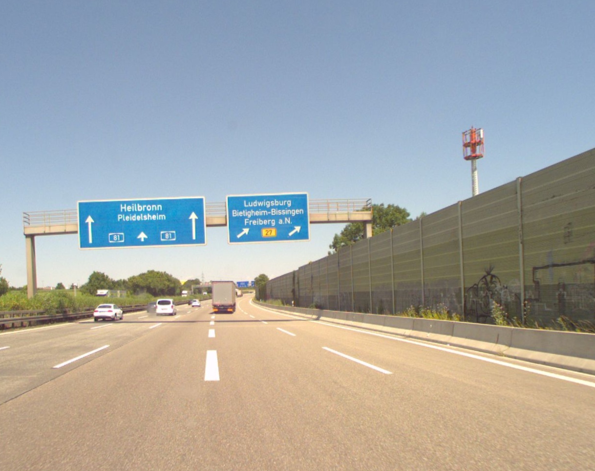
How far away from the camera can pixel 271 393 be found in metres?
7.67

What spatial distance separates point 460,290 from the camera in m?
21.3

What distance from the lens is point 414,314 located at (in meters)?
22.9

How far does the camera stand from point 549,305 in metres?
15.7

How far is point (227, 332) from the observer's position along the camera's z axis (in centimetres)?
2349

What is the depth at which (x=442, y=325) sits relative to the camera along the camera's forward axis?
1848 cm

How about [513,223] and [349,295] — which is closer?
[513,223]

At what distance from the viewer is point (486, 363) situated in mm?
12248

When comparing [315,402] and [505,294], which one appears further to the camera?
[505,294]

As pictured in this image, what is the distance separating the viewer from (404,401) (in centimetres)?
719

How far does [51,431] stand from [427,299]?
21.5m

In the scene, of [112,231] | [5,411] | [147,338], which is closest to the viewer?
[5,411]

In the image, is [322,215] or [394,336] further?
[322,215]

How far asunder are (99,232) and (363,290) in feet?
63.3

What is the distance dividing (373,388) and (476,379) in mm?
2384

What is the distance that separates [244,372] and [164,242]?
25.2 meters

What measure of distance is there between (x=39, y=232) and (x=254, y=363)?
90.0ft

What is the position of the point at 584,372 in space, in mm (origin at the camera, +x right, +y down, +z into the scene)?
(6080, 2959, 10916)

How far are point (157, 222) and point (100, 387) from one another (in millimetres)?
26658

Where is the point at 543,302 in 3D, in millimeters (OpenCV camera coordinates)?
(7554, 2160, 15992)

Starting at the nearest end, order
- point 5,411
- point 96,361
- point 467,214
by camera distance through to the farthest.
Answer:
point 5,411, point 96,361, point 467,214

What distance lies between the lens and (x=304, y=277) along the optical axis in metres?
56.8

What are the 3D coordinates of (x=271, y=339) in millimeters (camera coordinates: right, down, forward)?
(-1146, 4175, 18942)
